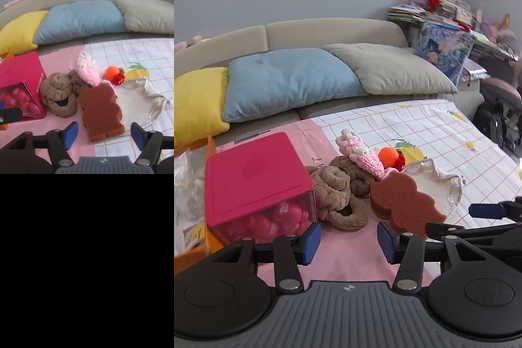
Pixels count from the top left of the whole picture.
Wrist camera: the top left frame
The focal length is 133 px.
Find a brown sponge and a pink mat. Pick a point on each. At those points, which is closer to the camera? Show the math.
Brown sponge: at (102, 111), depth ≈ 24.1 cm
Pink mat: at (57, 59), depth ≈ 45.3 cm
Compare the depths: 24.1 < 45.3
Answer: brown sponge
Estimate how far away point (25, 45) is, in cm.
49.3
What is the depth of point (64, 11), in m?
0.557
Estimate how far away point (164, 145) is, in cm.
8.2
